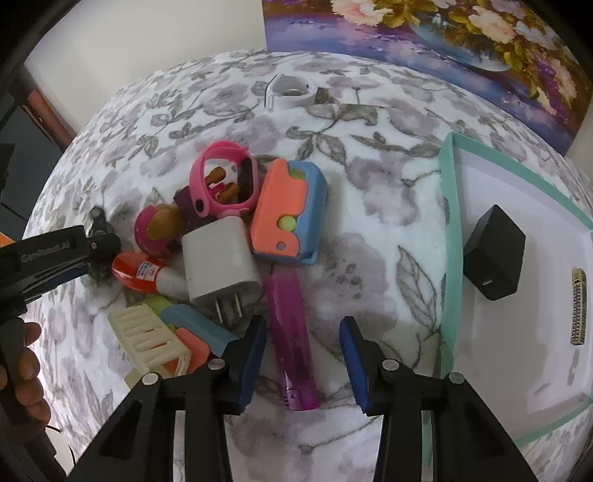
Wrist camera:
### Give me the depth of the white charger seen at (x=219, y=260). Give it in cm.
The camera sees the white charger seen at (x=219, y=260) at a depth of 11.9 cm.

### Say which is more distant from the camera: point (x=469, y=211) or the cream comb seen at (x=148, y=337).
From the camera's viewpoint, the farther of point (x=469, y=211) and the cream comb seen at (x=148, y=337) is point (x=469, y=211).

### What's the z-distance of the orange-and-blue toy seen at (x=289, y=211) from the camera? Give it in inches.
The orange-and-blue toy seen at (x=289, y=211) appears at a camera distance of 5.2 in.

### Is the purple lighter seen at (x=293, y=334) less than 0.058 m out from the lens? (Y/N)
N

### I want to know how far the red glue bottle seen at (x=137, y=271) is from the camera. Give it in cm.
From the lens, the red glue bottle seen at (x=137, y=271) is about 12.8 cm away.

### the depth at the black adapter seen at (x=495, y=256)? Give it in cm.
Relative to the camera, the black adapter seen at (x=495, y=256) sits at a depth of 9.8 cm.

